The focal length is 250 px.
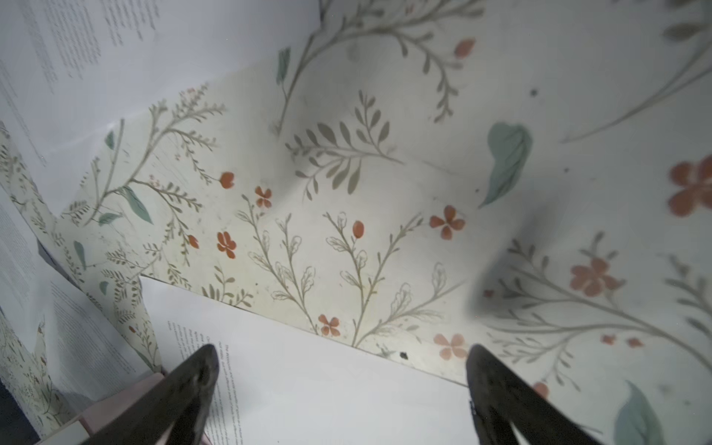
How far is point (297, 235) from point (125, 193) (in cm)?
15.4

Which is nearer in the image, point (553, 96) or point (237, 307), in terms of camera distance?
point (553, 96)

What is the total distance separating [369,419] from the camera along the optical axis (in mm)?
146

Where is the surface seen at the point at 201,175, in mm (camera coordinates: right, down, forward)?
(-86, -23, 151)

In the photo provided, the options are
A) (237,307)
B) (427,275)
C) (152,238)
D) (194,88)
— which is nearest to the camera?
(427,275)

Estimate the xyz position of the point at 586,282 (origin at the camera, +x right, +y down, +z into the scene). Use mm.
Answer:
(85, 21, 87)

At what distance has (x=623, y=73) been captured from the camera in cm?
7.1

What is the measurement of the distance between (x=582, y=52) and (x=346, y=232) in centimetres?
9.9

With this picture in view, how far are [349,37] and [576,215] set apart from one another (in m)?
0.101

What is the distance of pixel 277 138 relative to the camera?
12.3cm

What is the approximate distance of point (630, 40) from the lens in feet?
0.226

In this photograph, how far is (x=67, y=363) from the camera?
14.12 inches

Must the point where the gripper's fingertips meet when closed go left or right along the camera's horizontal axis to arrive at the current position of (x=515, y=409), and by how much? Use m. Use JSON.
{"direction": "right", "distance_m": 0.051}

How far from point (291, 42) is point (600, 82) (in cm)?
10.9

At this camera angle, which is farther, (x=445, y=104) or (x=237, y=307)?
(x=237, y=307)

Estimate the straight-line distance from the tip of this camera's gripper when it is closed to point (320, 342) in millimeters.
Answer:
56

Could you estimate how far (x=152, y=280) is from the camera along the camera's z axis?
20.5 centimetres

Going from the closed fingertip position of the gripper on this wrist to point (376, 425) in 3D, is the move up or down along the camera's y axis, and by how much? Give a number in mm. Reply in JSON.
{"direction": "down", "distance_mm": 63}

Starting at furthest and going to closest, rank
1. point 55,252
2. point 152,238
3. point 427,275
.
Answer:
point 55,252, point 152,238, point 427,275

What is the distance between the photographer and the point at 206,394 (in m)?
0.086

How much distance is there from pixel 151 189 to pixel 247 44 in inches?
4.77

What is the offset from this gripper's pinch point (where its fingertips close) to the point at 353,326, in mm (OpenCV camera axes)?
(6, 4, 39)

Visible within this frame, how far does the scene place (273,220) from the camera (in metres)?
0.137

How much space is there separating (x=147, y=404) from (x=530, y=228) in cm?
12.7

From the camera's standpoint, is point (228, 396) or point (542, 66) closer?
point (542, 66)

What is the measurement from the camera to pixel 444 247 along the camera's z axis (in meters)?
0.103

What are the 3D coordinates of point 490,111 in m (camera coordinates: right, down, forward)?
(0.050, -0.034, 0.086)
